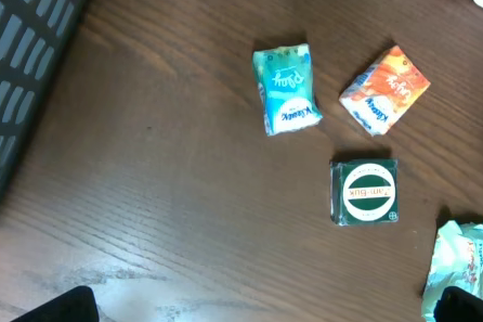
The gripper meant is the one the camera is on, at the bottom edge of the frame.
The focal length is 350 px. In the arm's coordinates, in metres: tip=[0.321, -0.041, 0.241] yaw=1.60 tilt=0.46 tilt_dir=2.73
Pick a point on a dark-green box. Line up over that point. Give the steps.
Dark-green box: at (363, 178)
Going straight down, the gripper lands at: (208, 207)
Gap right in the picture: about 0.146 m
Gap up in the picture: about 0.029 m
Picture right, in the arm's axes = (cos(yaw), sin(yaw)) = (cos(1.60), sin(1.60)) = (-0.029, 1.000)
Picture up, in the arm's axes = (-sin(yaw), cos(yaw)) = (-1.000, -0.029)
Move = gap right * picture right + gap up * picture up = 0.146 * (-0.029, 1.000) + 0.029 * (-1.000, -0.029) = (-0.033, 0.145) m
Goal = tip + move = (0.321, -0.041) + (-0.033, 0.145) = (0.288, 0.104) m
Distance to move = sqrt((-0.033)^2 + 0.145^2) = 0.149 m
Already lined up (within 0.02 m)? 0.149 >= 0.02, so no
